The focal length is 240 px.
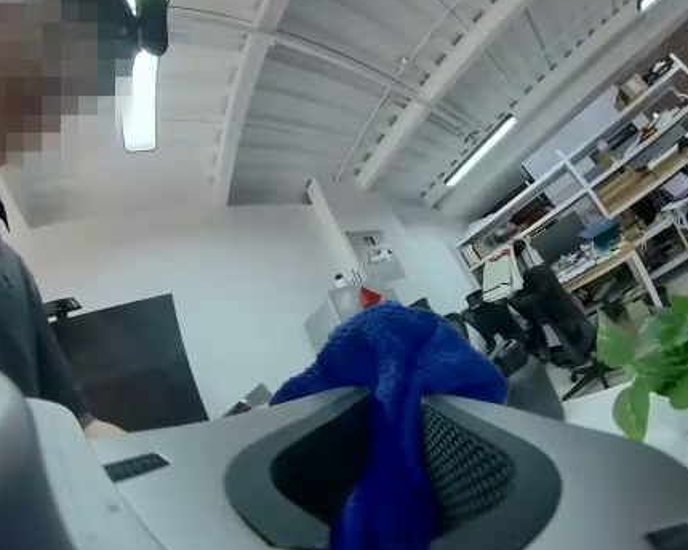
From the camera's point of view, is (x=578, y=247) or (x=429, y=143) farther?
(x=429, y=143)

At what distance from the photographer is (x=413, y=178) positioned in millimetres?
3191

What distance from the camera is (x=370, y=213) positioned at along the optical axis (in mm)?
2598

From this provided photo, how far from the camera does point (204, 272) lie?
1755 mm

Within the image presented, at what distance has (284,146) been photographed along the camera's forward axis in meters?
2.077

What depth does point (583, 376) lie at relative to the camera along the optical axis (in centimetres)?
122.0

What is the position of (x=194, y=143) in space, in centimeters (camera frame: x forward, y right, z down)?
(168.8, -121.9, -100.9)

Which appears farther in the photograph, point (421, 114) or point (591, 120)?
point (591, 120)

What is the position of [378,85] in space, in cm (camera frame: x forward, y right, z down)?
(175.3, 22.4, -163.8)

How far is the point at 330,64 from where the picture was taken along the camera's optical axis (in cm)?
148.9

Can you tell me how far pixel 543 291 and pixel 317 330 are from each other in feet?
4.872

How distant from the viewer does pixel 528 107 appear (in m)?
2.133

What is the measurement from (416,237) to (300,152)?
171.2cm

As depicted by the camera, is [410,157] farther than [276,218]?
Yes

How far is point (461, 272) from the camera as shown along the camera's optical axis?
125.44 inches

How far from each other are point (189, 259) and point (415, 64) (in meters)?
2.401

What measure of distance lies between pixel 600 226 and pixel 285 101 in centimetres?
292.1
